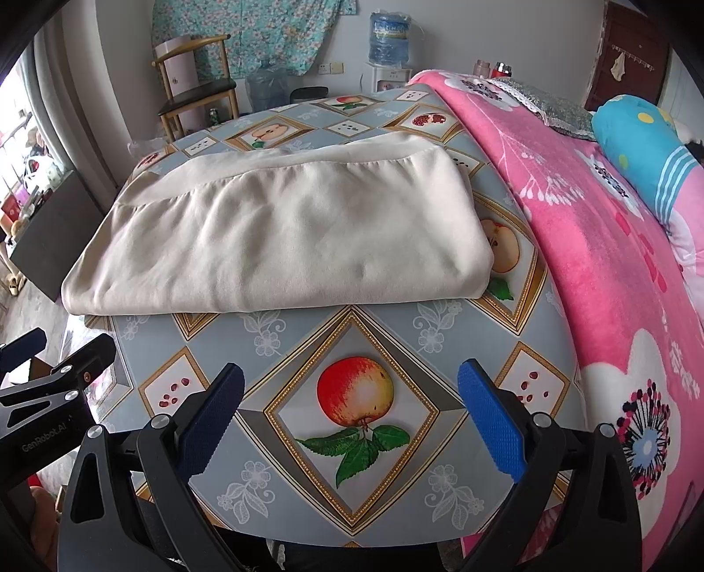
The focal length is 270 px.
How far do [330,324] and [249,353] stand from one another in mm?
71

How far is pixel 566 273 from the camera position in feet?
0.793

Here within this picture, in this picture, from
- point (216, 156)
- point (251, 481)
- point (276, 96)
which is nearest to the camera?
point (251, 481)

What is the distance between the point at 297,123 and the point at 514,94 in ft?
2.054

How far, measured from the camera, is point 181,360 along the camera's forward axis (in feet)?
0.648

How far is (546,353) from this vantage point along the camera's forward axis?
187 millimetres

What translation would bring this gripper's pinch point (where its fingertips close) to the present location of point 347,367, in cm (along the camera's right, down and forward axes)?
(-0.2, 2.1, 7.0)

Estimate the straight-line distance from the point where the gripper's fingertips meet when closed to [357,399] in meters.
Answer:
0.070

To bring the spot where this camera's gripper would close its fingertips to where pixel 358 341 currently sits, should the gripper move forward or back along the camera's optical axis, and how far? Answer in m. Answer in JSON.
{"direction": "forward", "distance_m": 0.081}

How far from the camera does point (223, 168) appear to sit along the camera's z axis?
29.3 centimetres

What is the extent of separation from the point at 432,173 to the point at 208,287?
0.266m

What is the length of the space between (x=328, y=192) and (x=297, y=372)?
0.566ft

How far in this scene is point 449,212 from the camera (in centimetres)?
25.6

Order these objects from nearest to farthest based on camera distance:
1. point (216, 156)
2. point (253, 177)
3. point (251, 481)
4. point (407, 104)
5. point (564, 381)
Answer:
point (251, 481), point (564, 381), point (253, 177), point (216, 156), point (407, 104)

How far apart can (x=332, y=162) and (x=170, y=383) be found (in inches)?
10.91

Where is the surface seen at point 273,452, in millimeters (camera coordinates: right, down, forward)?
(-53, 114, 162)

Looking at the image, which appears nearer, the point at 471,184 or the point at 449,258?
the point at 449,258

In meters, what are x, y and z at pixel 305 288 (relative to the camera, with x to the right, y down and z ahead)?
(-0.033, -0.002, 0.200)

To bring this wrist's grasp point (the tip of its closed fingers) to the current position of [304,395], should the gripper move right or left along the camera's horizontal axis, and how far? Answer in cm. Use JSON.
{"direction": "left", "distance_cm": 3.3}

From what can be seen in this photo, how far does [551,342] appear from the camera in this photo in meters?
0.191

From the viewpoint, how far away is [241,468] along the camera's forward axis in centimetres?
15.3

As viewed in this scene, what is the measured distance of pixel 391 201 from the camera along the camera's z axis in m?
0.272

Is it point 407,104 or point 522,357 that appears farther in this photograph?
point 407,104

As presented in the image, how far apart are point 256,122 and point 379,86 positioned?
1.395 metres

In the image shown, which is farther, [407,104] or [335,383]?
[407,104]

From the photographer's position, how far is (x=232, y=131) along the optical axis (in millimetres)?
440

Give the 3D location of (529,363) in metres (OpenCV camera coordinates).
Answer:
(0.153, 0.061, 0.186)
